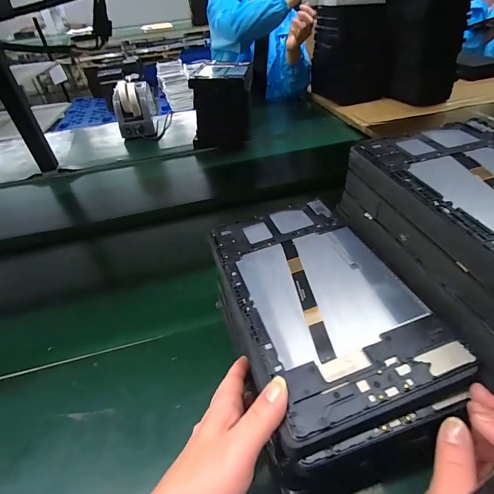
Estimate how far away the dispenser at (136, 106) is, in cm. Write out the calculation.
Opposite edges: (133, 82), (133, 139)
Real span ≈ 19.2 cm
Apparent span = 139 - 82 = 57 px
Focal length ≈ 310 px
Distance = focal length · real span / apparent span = 310 · 19.2 / 57 = 104.4 cm
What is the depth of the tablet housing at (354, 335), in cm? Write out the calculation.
Opposite edges: (291, 208), (387, 423)
Real span ≈ 22.4 cm
Apparent span = √((387 - 291)² + (423 - 208)²) = 235 px
Distance = focal length · real span / apparent span = 310 · 22.4 / 235 = 29.5 cm
